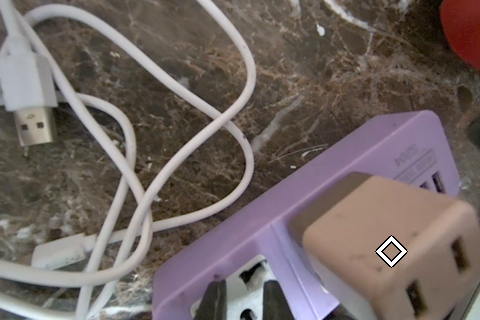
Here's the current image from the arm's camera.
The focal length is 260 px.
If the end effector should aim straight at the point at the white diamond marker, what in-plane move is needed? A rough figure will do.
39 millimetres right / 35 millimetres up
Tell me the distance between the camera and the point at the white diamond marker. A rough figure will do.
68 millimetres
